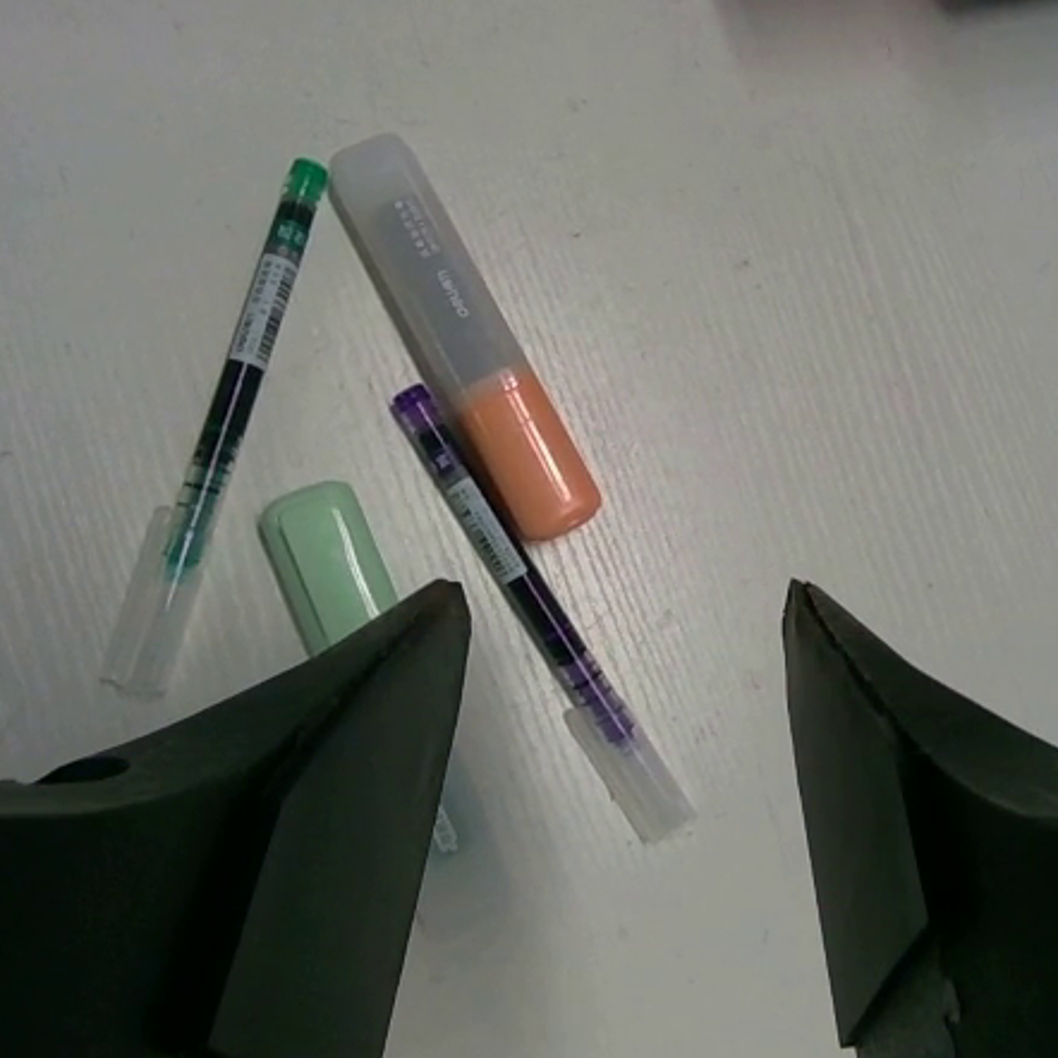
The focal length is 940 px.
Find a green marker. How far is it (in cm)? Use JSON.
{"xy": [166, 578], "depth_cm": 22.7}
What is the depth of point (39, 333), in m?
0.230
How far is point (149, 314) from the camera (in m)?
0.238
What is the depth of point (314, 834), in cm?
8.7
